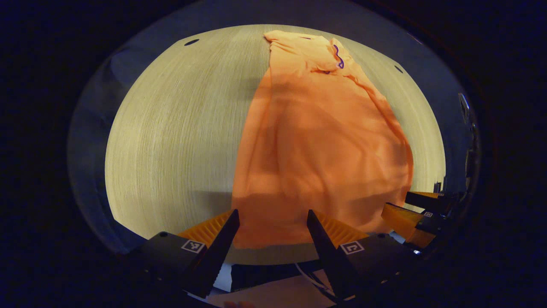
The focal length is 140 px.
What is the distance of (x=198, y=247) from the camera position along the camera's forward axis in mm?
60

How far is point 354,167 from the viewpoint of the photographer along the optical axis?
0.166 m

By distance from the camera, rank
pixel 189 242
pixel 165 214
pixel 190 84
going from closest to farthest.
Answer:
1. pixel 189 242
2. pixel 165 214
3. pixel 190 84

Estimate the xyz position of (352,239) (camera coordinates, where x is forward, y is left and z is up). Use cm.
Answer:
(7.6, -6.3, -7.5)

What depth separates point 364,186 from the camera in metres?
0.159

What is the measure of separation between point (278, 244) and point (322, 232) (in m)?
0.086

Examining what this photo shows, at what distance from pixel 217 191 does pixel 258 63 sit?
258mm

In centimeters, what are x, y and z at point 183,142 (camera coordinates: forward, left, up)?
(16.6, 12.9, 2.3)

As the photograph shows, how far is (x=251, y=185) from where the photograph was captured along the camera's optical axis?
164 mm

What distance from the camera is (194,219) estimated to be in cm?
14.7

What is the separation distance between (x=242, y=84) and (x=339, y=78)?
0.622 ft

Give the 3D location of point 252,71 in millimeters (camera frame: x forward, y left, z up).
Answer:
(196, 36, 171)

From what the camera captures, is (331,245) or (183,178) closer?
(331,245)

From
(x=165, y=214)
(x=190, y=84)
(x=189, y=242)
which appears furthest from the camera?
(x=190, y=84)

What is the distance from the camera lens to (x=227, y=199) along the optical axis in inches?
6.23

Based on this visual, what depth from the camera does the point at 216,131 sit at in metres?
0.173

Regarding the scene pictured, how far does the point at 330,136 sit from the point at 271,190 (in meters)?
0.113

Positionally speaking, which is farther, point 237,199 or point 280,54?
point 280,54

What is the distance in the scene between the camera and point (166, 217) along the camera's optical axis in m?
0.143

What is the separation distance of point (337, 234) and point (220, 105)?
228 millimetres

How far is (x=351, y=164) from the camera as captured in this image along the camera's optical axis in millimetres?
167

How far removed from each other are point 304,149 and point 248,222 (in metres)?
0.128

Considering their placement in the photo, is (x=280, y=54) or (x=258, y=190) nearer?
(x=258, y=190)
